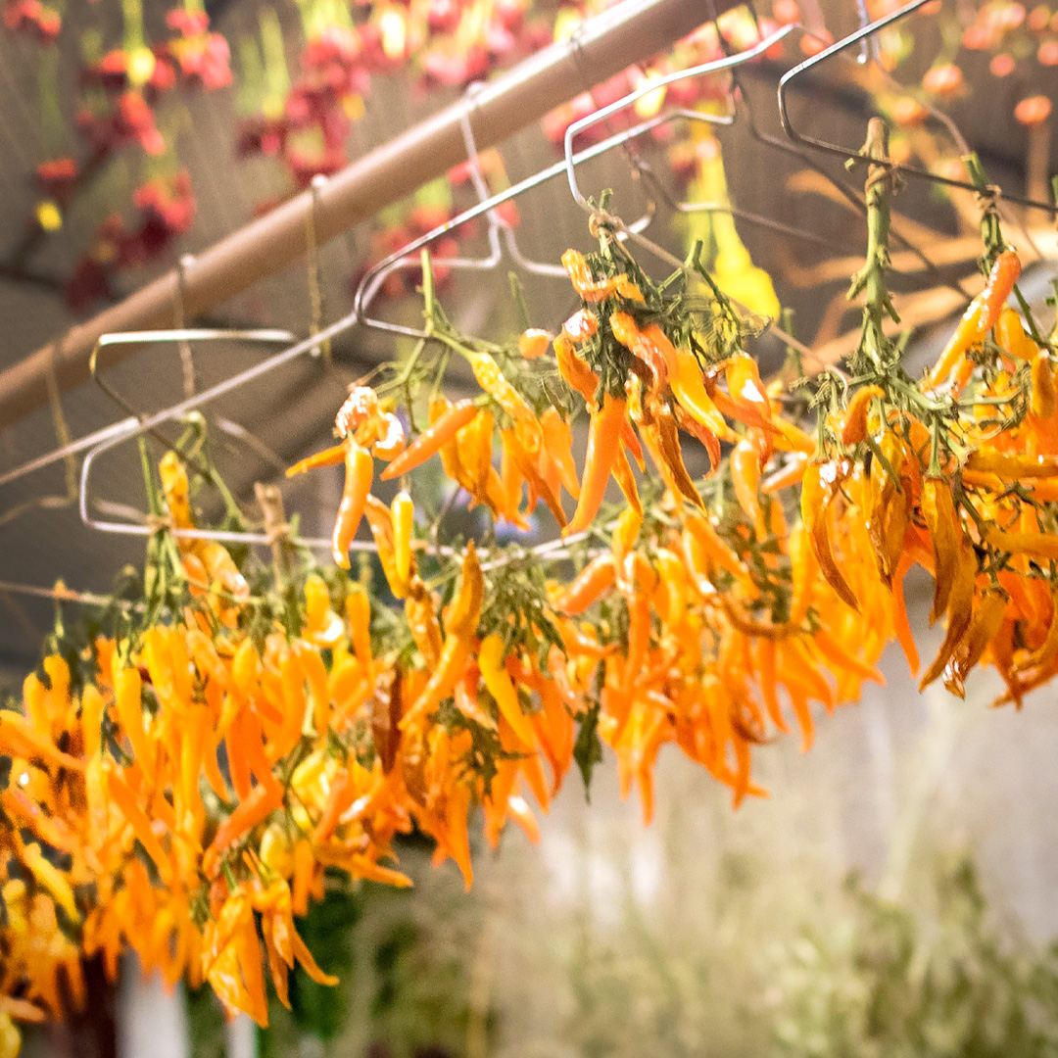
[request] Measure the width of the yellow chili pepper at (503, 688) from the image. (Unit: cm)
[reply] 1.4
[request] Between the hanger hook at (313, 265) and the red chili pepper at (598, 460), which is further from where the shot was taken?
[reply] hanger hook
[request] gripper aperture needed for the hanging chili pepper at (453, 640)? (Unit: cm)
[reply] 1.6
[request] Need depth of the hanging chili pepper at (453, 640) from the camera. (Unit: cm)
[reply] 84.1
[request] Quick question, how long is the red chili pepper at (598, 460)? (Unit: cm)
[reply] 6.5
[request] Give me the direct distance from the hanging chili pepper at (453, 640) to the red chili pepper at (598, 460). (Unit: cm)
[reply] 15.5
